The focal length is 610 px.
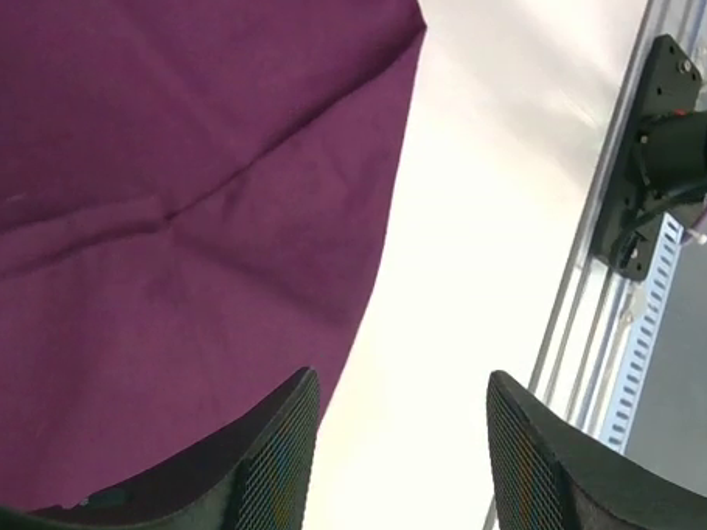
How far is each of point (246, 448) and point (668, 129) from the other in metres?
0.457

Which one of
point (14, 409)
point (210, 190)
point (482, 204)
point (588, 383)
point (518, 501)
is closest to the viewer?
point (518, 501)

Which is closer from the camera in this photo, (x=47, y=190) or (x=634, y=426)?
(x=47, y=190)

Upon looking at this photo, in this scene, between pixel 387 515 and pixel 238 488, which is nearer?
pixel 238 488

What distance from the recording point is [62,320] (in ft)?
0.890

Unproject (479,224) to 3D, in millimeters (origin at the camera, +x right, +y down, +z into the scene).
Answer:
(84, -27, 399)

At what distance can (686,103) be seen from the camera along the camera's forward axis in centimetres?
49.6

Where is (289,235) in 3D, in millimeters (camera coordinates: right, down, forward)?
(-33, -15, 326)

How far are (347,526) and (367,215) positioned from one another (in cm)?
18.4

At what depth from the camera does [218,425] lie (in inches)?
12.18

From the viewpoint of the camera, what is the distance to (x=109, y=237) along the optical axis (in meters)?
0.280

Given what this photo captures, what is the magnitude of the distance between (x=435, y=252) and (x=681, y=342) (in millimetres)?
306

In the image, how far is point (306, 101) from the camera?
33.0cm

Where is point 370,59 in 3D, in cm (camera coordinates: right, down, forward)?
(1.0, -11.5, 34.8)

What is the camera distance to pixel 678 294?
1.731ft

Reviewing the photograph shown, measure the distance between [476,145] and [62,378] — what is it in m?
0.272

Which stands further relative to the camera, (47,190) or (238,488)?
(47,190)

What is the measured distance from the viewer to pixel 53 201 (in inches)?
10.58

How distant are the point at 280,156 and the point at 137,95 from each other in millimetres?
72

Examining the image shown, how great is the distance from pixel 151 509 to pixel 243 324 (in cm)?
25.0

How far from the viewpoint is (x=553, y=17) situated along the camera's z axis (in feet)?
1.404

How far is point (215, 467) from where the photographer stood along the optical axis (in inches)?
3.37

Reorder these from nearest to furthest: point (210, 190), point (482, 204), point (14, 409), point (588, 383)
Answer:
point (14, 409) → point (210, 190) → point (482, 204) → point (588, 383)
